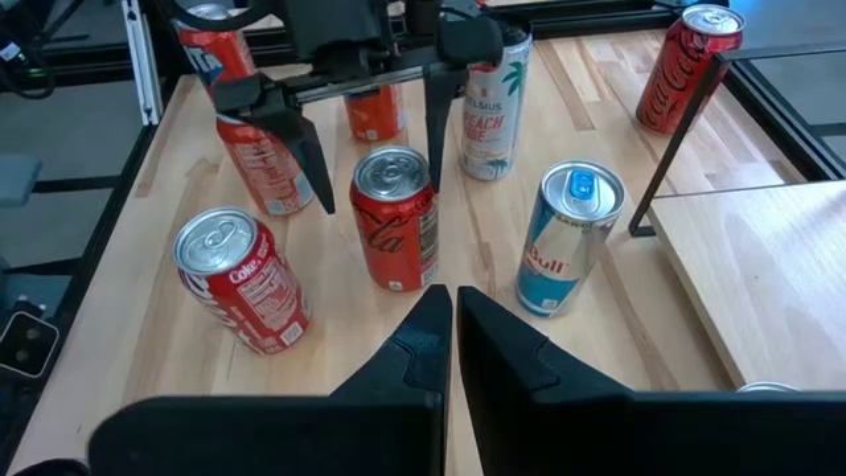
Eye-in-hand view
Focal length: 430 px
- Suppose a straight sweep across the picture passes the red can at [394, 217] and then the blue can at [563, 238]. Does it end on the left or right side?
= right
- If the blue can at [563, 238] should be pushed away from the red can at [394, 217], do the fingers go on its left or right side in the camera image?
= left
